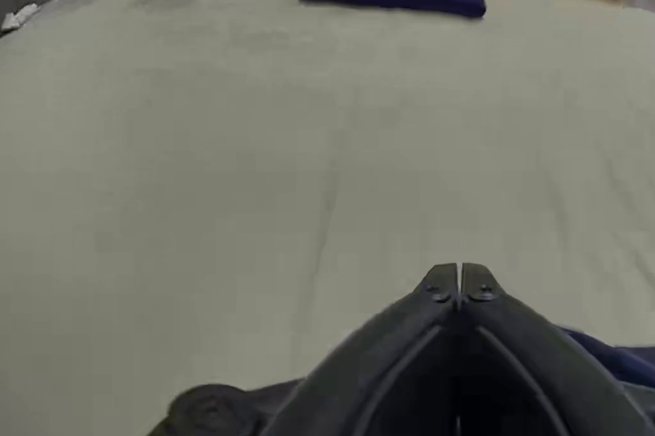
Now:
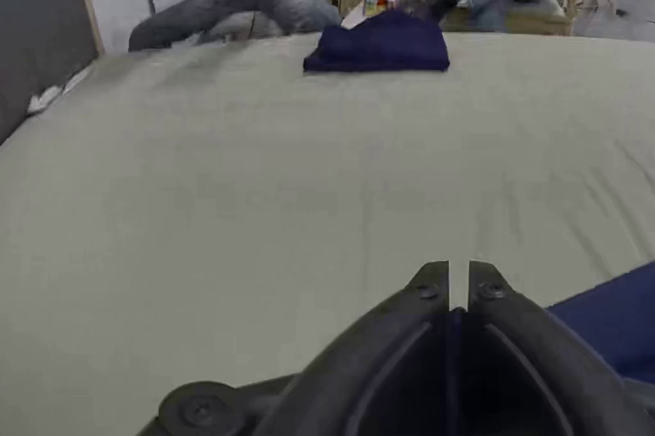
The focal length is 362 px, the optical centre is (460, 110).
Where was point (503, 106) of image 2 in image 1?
[555, 78]
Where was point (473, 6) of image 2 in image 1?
out of view
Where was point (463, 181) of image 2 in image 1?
[492, 184]
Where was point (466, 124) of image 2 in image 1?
[503, 94]
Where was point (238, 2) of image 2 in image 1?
out of view
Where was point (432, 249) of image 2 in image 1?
hidden
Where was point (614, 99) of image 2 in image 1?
out of view
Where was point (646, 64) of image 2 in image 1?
out of view
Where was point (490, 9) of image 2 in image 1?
out of view
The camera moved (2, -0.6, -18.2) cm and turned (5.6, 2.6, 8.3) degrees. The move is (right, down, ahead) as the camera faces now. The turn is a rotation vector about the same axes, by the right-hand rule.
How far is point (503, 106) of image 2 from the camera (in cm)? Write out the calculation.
In image 1: (555, 78)
Lens distortion: small
Without the rotation = (555, 78) rotated by (-5.6, -2.6, -8.3) degrees = (534, 102)
Disparity in x = 534 - 503 = 31 px
Pixels from centre = 534 - 460 = 74 px
Depth = (focal length · move right - pixels from centre · move ahead) / disparity = (362 · 2 - 74 · (-18.2)) / 31 = (724 - (-1346.8)) / 31 = 2070.8 / 31 = 66.8 cm
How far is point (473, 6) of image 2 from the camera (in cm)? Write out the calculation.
In image 1: out of view, so can't triangulate
Depth ≈ 124.7 cm
